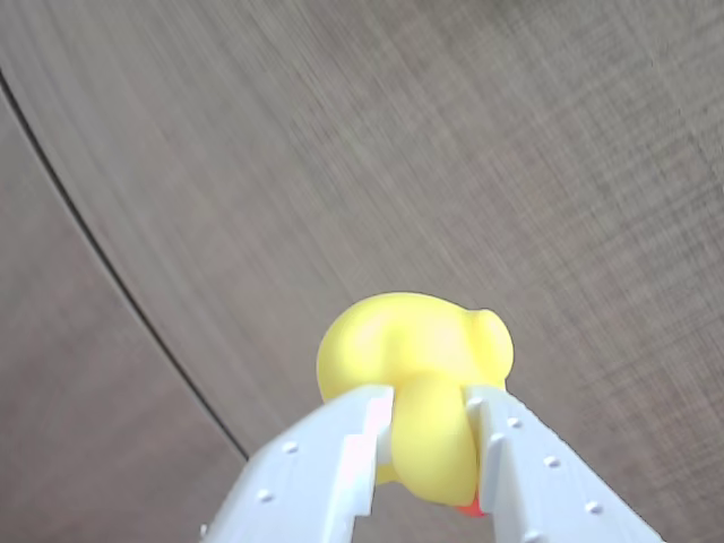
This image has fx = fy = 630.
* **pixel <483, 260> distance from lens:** 21.7 cm
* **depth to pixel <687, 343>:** 20.3 cm
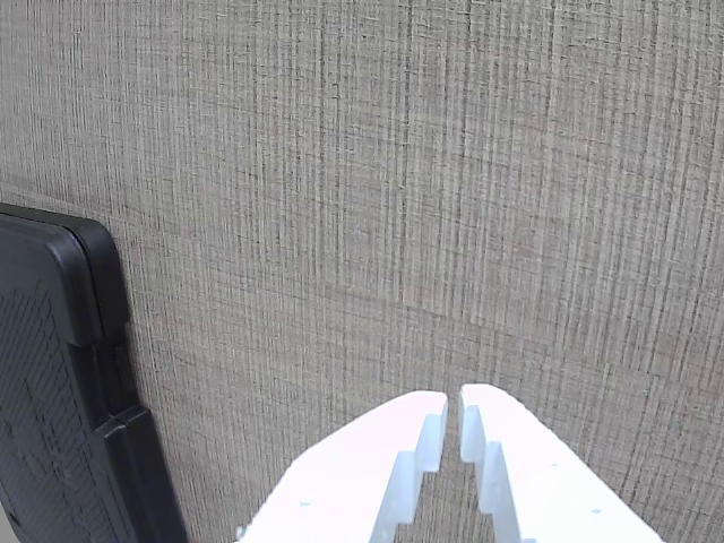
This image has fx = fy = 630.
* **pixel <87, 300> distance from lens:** 14.1 cm
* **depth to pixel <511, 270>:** 11.0 cm
